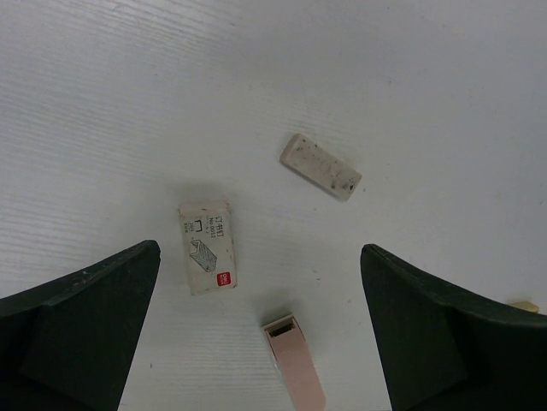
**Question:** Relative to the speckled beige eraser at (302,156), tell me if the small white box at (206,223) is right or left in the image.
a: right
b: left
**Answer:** b

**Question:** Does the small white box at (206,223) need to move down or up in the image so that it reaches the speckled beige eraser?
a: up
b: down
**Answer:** a

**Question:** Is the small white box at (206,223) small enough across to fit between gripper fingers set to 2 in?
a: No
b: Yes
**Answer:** b

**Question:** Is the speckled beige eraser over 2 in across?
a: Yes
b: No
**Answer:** b

